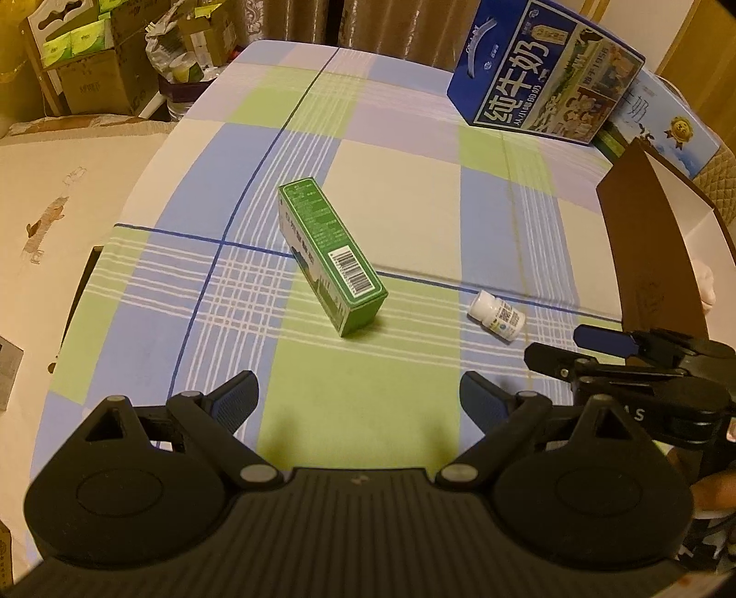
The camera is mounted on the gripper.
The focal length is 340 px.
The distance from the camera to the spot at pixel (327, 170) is 0.35 m.
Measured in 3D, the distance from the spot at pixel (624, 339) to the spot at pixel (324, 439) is 0.23 m.
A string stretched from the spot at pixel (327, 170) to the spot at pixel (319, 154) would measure 0.03 m.
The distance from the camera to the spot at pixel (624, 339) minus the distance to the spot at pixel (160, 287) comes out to -0.06 m.
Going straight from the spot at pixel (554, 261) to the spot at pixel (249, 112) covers 0.41 m.
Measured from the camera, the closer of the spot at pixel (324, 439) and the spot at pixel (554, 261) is the spot at pixel (324, 439).
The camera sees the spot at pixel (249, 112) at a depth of 0.38 m.
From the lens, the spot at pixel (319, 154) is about 0.36 m away.
